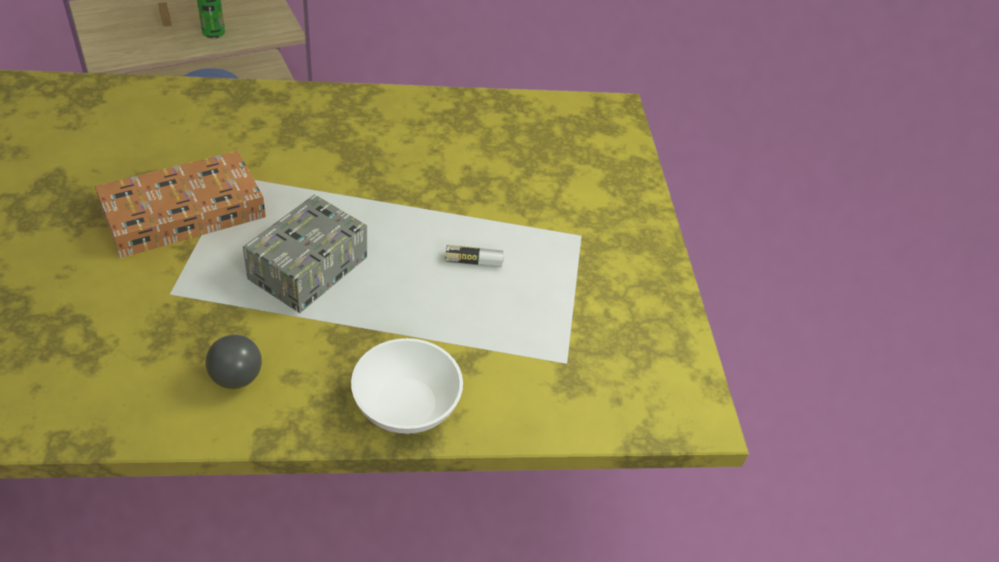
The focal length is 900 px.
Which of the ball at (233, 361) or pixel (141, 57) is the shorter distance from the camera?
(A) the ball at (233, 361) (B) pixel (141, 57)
(A) the ball at (233, 361)
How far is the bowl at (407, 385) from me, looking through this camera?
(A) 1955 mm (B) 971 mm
(B) 971 mm
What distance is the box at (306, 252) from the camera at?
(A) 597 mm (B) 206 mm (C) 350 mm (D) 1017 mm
(D) 1017 mm
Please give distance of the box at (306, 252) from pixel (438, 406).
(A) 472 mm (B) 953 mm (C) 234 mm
(C) 234 mm
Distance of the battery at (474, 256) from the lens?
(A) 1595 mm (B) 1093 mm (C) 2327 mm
(B) 1093 mm
